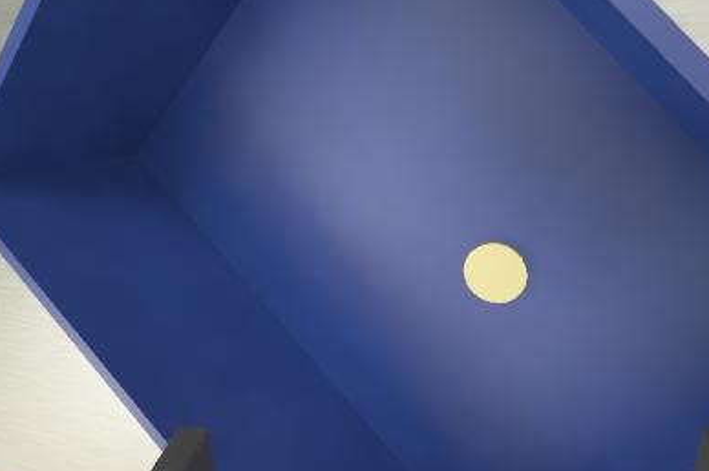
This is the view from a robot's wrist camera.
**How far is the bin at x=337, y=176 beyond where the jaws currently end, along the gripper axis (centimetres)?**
9.3 cm

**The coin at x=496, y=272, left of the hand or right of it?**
right

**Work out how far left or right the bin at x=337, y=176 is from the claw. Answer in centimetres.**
left by 3.6 cm

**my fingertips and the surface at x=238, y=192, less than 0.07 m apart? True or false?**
false

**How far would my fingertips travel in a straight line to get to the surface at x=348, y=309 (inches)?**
3.9 in

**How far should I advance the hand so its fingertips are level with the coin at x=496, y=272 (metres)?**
0.071 m

